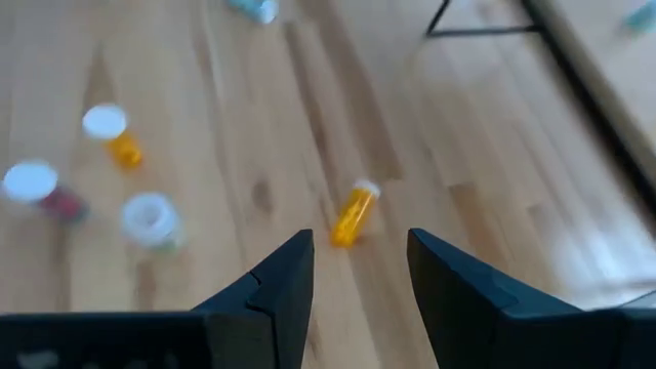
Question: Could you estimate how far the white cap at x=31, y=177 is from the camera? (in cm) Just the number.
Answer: 21.8

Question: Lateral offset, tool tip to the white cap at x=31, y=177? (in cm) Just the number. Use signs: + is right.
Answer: -21.2

